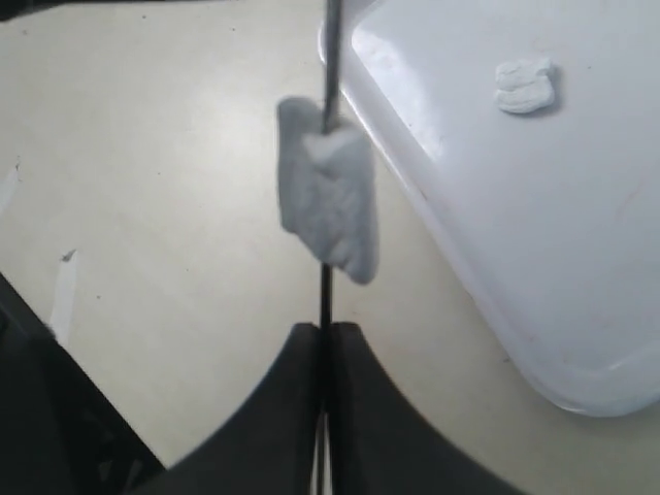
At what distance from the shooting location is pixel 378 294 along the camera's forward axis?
25.9 centimetres

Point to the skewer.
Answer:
(327, 293)

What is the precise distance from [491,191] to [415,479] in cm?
20.0

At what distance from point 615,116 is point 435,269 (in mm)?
105

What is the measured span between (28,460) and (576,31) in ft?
1.36

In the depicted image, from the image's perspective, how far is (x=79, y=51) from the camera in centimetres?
40.1

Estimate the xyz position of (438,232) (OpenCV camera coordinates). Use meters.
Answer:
(0.055, 0.004, 0.252)

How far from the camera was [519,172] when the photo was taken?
24.0 centimetres

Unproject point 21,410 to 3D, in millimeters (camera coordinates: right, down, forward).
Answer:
(-210, 127, 351)

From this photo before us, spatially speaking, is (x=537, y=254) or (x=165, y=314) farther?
(x=165, y=314)

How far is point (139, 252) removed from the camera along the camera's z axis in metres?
0.34

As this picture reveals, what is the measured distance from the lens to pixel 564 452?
0.699 feet

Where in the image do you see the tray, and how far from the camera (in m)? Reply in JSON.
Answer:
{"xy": [536, 226], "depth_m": 0.233}

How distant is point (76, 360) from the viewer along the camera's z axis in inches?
13.41

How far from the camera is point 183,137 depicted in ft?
1.11

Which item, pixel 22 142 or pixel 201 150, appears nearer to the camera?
pixel 201 150

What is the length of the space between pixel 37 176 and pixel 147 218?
12.4cm

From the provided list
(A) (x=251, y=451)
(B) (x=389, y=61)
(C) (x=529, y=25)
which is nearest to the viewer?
(A) (x=251, y=451)

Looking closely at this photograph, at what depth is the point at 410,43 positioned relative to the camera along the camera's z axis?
277 millimetres
